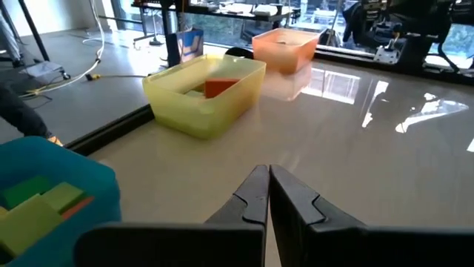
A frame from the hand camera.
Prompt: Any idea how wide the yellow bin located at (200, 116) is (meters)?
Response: 0.195

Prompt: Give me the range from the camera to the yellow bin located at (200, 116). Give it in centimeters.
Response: 31.5

